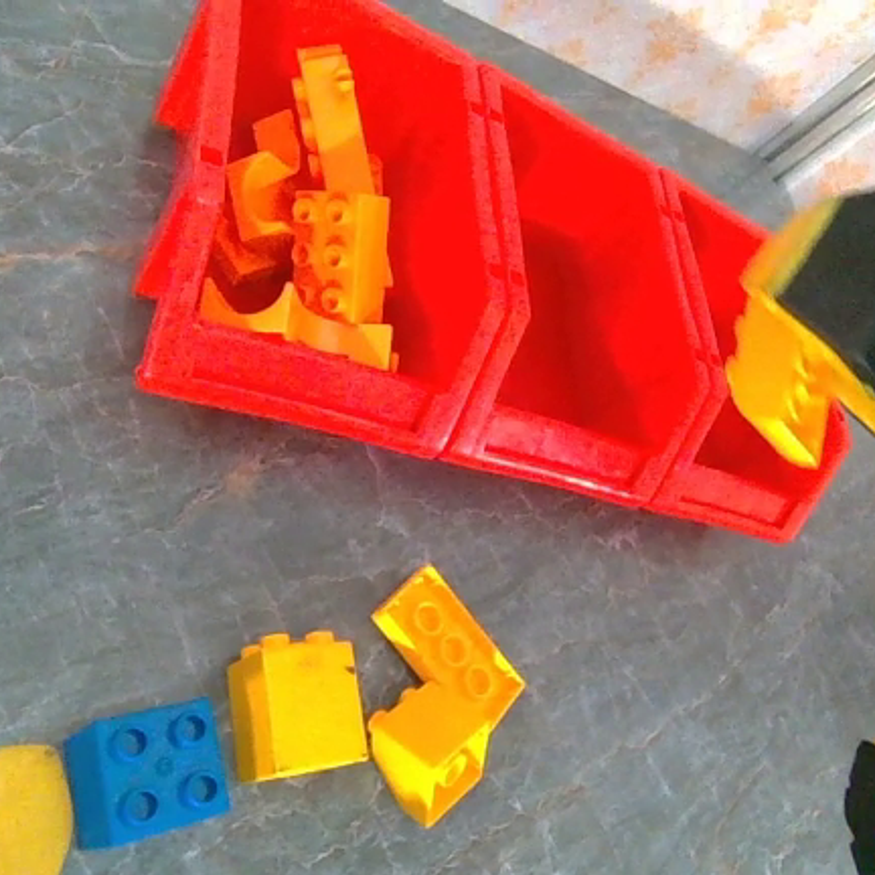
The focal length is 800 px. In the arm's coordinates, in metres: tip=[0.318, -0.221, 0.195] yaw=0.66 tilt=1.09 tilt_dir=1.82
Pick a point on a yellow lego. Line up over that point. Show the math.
Yellow lego: pixel (296, 697)
Where the gripper would land: (105, 851)
Offset right in the image: about 0.051 m
Offset up in the image: about 0.046 m
Image right, in the arm's axes = (cos(yaw), sin(yaw)) = (cos(0.66), sin(0.66)) = (0.790, 0.613)
Image up, in the arm's axes = (-sin(yaw), cos(yaw)) = (-0.613, 0.790)
Move = offset right * image right + offset up * image up = 0.051 * (0.790, 0.613) + 0.046 * (-0.613, 0.790) = (0.012, 0.068) m
Goal = tip + move = (0.318, -0.221) + (0.012, 0.068) = (0.330, -0.153) m
Length of the move = sqrt(0.012^2 + 0.068^2) = 0.069 m
Lined up before moving (within 0.02 m)? 0.069 >= 0.02, so no
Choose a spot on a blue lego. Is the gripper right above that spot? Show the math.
Blue lego: pixel (148, 770)
Where the gripper would land: (105, 851)
Offset right in the image: about 0.008 m
Offset up in the image: about 0.019 m
Image right, in the arm's axes = (cos(yaw), sin(yaw)) = (cos(0.66), sin(0.66)) = (0.790, 0.613)
Image up, in the arm's axes = (-sin(yaw), cos(yaw)) = (-0.613, 0.790)
Move = offset right * image right + offset up * image up = 0.008 * (0.790, 0.613) + 0.019 * (-0.613, 0.790) = (-0.005, 0.020) m
Goal = tip + move = (0.318, -0.221) + (-0.005, 0.020) = (0.313, -0.201) m
Length of the move = sqrt((-0.005)^2 + 0.020^2) = 0.021 m
Lined up (within 0.02 m)? 0.021 >= 0.02, so no
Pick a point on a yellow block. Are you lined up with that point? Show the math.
Yellow block: pixel (426, 622)
Where the gripper would land: (105, 851)
Offset right in the image: about 0.112 m
Offset up in the image: about 0.087 m
Image right, in the arm's axes = (cos(yaw), sin(yaw)) = (cos(0.66), sin(0.66)) = (0.790, 0.613)
Image up, in the arm's axes = (-sin(yaw), cos(yaw)) = (-0.613, 0.790)
Move = offset right * image right + offset up * image up = 0.112 * (0.790, 0.613) + 0.087 * (-0.613, 0.790) = (0.035, 0.137) m
Goal = tip + move = (0.318, -0.221) + (0.035, 0.137) = (0.353, -0.084) m
Length of the move = sqrt(0.035^2 + 0.137^2) = 0.141 m
Lined up (within 0.02 m)? 0.141 >= 0.02, so no
